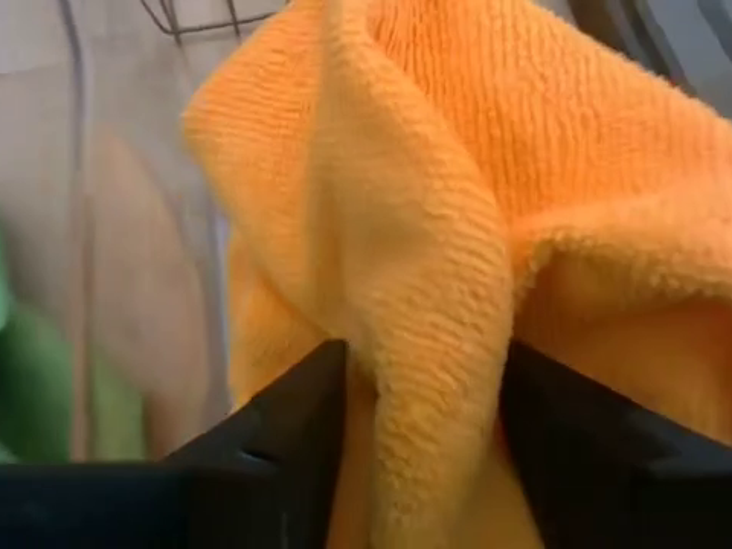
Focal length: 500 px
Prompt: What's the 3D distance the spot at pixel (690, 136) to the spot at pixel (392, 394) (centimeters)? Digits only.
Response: 6.3

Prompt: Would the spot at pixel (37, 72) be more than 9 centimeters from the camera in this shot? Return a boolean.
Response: true

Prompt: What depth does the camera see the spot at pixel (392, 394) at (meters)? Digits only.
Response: 0.075

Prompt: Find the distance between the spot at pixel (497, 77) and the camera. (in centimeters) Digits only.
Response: 8.6

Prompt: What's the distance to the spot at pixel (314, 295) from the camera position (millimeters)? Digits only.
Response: 98

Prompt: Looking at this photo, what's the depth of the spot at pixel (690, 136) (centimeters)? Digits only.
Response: 7.8

